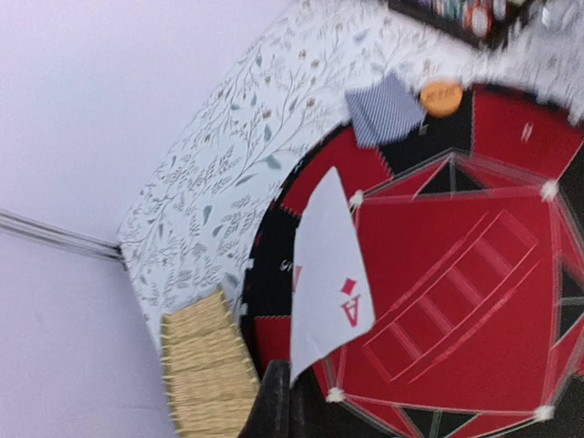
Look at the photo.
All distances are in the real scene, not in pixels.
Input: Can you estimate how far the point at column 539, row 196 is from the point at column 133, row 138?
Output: 61.0 centimetres
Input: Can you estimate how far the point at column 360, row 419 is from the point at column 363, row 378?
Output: 4.4 centimetres
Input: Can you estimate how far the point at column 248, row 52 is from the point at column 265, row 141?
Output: 23.1 centimetres
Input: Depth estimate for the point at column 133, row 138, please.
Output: 51.6 centimetres
